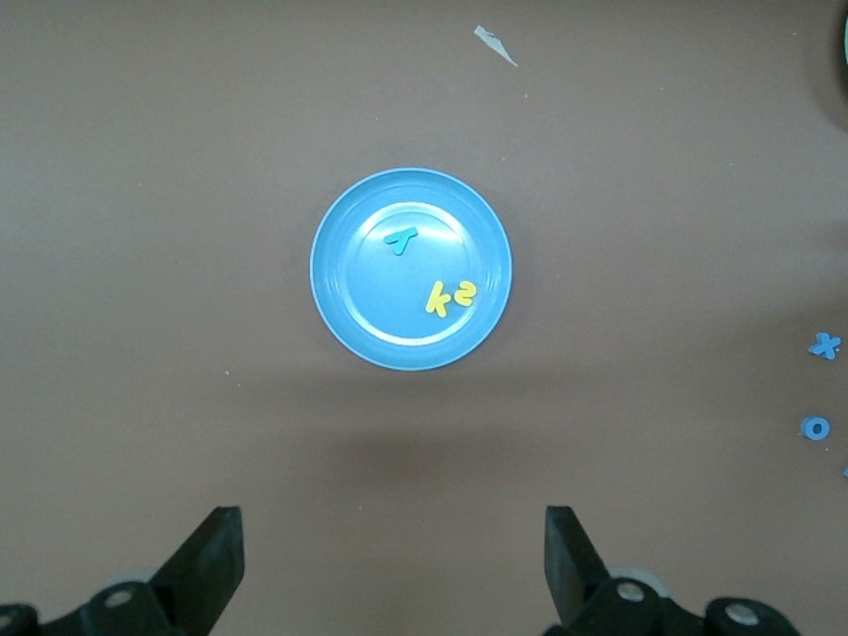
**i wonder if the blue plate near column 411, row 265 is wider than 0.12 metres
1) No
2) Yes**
2) Yes

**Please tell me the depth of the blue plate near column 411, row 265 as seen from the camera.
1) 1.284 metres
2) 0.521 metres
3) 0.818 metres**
2) 0.521 metres

